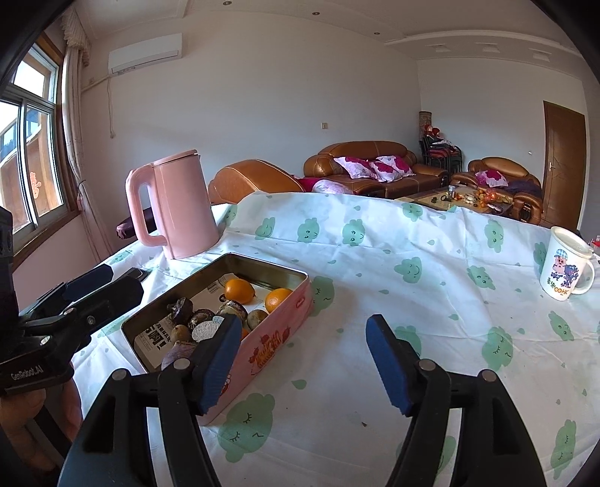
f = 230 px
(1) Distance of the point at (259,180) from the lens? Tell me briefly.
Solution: Roughly 1.330 meters from the viewpoint.
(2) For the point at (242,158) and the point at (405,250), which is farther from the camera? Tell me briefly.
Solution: Probably the point at (242,158).
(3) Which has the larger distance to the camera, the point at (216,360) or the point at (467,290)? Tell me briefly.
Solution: My answer is the point at (467,290).
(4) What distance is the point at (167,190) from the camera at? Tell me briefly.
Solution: Maybe 0.381 meters.
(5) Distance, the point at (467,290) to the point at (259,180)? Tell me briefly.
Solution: Best guess: 1.290 meters.
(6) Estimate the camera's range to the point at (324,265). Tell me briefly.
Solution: Somewhere near 0.365 meters.
